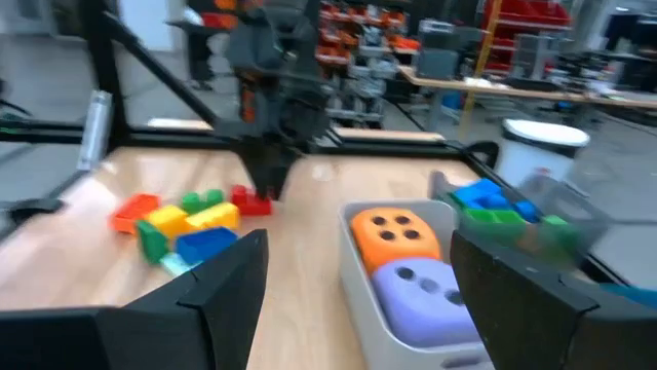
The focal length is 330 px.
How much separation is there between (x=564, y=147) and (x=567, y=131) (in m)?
0.19

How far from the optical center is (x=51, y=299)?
323 millimetres

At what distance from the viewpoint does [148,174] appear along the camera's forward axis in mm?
566

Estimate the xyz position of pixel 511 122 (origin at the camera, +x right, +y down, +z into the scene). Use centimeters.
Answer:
(112.5, -39.8, 204.6)

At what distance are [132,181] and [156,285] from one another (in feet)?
0.85

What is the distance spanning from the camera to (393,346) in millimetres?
226

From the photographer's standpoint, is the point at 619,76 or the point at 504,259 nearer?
the point at 504,259

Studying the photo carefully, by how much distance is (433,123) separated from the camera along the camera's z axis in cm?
279.2

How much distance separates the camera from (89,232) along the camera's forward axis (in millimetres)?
417

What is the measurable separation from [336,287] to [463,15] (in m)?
5.13

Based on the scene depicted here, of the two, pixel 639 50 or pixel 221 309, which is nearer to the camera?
pixel 221 309

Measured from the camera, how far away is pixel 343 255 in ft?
1.20

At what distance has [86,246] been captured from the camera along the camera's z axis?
395mm

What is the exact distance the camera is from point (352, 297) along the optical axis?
331 mm

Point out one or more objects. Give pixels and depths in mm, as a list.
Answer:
- purple die (417,293): 258 mm
- orange die (395,228): 336 mm

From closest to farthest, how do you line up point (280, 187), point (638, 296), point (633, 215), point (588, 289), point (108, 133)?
point (588, 289), point (638, 296), point (280, 187), point (108, 133), point (633, 215)

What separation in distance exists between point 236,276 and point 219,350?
0.02 metres

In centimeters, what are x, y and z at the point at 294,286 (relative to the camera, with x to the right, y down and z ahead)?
(-4.1, 11.0, 36.8)
